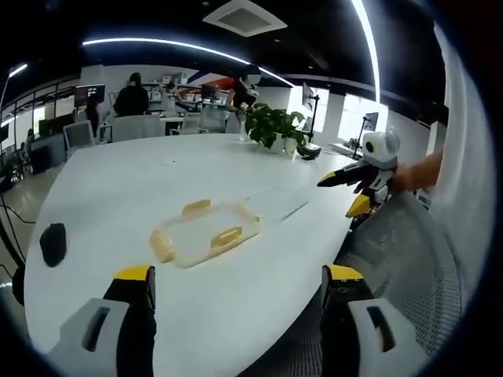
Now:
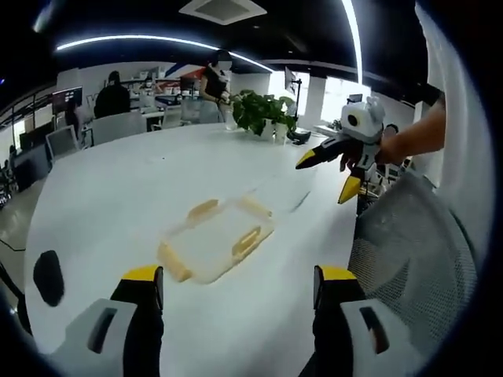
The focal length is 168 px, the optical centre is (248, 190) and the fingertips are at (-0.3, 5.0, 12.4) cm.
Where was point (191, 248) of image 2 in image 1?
[178, 237]
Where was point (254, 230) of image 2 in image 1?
[234, 229]
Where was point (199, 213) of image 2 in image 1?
[193, 209]
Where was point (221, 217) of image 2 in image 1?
[212, 216]
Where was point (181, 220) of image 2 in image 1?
[177, 213]
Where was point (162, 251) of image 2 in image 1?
[154, 236]
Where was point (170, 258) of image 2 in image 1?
[159, 243]
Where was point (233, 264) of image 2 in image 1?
[213, 255]
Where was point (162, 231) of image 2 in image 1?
[159, 220]
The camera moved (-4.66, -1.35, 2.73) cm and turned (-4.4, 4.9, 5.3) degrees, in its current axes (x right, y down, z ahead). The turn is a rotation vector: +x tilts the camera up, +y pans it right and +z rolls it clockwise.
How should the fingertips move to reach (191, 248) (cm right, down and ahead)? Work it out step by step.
Match in image 1: (178, 237)
Lens distortion: too large to triangulate
Estimated depth ≈ 22.6 cm
Right of the camera ≈ -8.5 cm
Down from the camera ≈ 8.7 cm
From the fingertips = (right, down, depth) − fingertips = (-8.5, 8.7, 22.6) − (-0.3, 5.0, 12.4) = (-8.2, 3.7, 10.2) cm
If I closed now, would that point be between the fingertips? no
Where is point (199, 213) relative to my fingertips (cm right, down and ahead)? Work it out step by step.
Match in image 1: (193, 209)
Lens distortion: small
Corrected for the turn = (193, 209) rotated by (4.4, -4.9, -5.3) degrees = (179, 202)
Parallax in x = 179 − 199 = -20 px
Pixels from centre = 179 − 248 = -69 px
Depth = (focal length × move right − pixels from centre × move ahead) ÷ parallax = (168 × (-4.66) − (-69) × 2.73) ÷ (-20) = (-782.88 − (-188.37)) ÷ (-20) = -594.51 ÷ (-20) = 29.7 cm
Right of the camera ≈ -9.1 cm
Down from the camera ≈ 4.3 cm
From the fingertips = (right, down, depth) − fingertips = (-9.1, 4.3, 29.7) − (-0.3, 5.0, 12.4) = (-8.8, -0.7, 17.3) cm
If I closed now, would that point be between the fingertips? no
